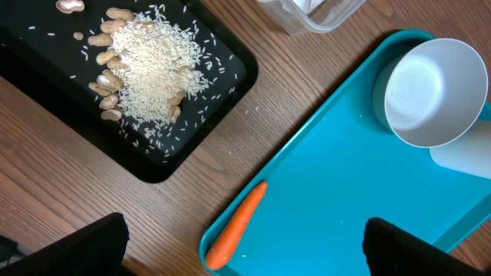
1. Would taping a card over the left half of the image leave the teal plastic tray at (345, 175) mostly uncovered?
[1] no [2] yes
2
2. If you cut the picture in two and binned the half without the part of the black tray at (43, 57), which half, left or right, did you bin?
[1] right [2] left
1
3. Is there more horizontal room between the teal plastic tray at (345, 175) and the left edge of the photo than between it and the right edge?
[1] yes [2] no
1
